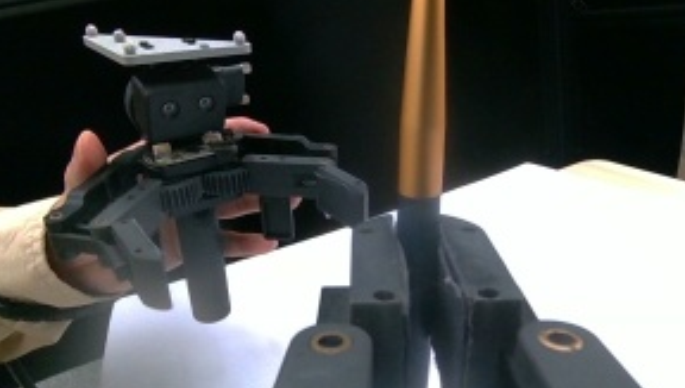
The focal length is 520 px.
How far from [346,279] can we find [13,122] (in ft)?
3.130

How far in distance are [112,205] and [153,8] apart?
41.49 inches

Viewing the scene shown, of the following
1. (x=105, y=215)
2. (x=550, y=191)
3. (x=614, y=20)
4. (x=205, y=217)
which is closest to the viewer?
(x=105, y=215)

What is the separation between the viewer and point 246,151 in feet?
0.968

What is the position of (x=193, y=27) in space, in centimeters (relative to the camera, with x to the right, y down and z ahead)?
(-33.0, -37.1, 119.8)

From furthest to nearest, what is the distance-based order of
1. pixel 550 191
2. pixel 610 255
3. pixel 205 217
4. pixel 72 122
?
pixel 72 122 → pixel 550 191 → pixel 610 255 → pixel 205 217

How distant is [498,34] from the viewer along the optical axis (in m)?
1.521

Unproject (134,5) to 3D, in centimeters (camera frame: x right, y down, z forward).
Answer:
(-43.9, -39.7, 114.2)

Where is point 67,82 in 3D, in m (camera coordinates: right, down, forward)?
(-0.569, -0.231, 1.116)

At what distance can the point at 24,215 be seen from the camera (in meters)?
0.300

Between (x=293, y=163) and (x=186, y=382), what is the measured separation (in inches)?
7.81

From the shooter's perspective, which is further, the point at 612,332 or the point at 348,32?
the point at 348,32

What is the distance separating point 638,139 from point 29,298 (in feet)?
4.602

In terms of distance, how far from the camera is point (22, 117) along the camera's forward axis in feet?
3.600

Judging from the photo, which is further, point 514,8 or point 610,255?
point 514,8

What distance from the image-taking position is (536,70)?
157.5 centimetres

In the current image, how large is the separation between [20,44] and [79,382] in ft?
3.793

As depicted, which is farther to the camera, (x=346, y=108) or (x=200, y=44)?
(x=346, y=108)

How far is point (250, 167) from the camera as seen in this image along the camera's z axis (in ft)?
0.895

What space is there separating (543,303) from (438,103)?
12.42 inches

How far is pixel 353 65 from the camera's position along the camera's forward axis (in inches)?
53.81

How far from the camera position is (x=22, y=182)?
1121 mm

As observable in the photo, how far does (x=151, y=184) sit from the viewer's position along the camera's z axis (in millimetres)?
250
